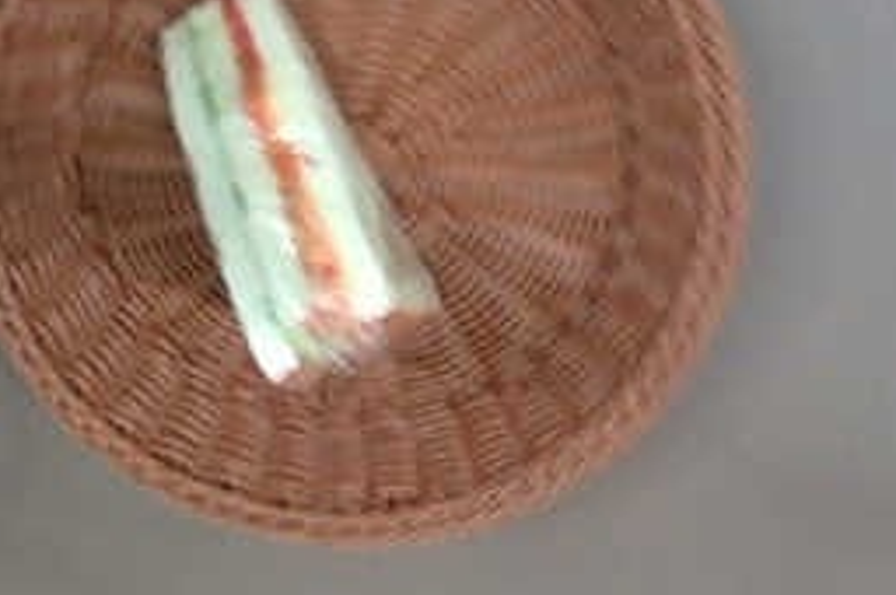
Prompt: In a smallest-to-largest lineup, would putting the sandwich after the basket at 551,246 be a mistake?
1: yes
2: no
Response: 1

Prompt: Lit by the same flash from equal distance, which of the basket at 551,246 or the sandwich would block more of the light?
1: the basket
2: the sandwich
Response: 1

Prompt: Ignoring the half of the frame that the sandwich is in, which half remains to look at, right or left?
1: right
2: left
Response: 1

Prompt: Could the gripper sweep through the whole left half of the photo and hit the sandwich?
1: yes
2: no
Response: 1

